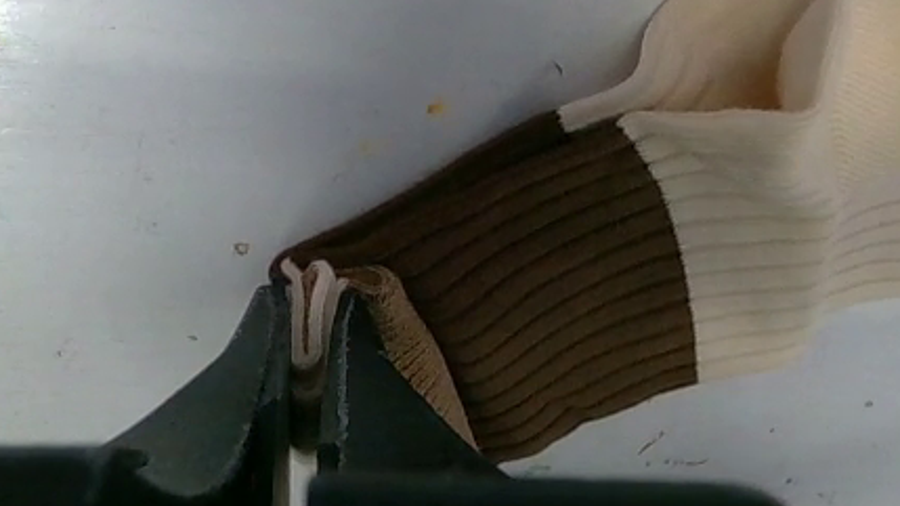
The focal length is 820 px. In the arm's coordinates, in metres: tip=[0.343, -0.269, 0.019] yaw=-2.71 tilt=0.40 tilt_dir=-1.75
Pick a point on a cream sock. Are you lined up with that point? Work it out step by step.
Cream sock: at (863, 154)
Spot straight below the gripper: (312, 275)
Offset right in the image: about 0.097 m
Offset up in the image: about 0.026 m
Image right, in the arm's axes = (cos(yaw), sin(yaw)) = (cos(-2.71), sin(-2.71)) = (-0.908, -0.418)
Image up, in the arm's axes = (-sin(yaw), cos(yaw)) = (0.418, -0.908)
Move = offset right * image right + offset up * image up = 0.097 * (-0.908, -0.418) + 0.026 * (0.418, -0.908) = (-0.077, -0.064) m
New position = tip + move = (0.343, -0.269) + (-0.077, -0.064) = (0.266, -0.333) m
Length of the move = sqrt((-0.077)^2 + (-0.064)^2) = 0.100 m
Lined up (within 0.02 m)? 0.100 >= 0.02, so no
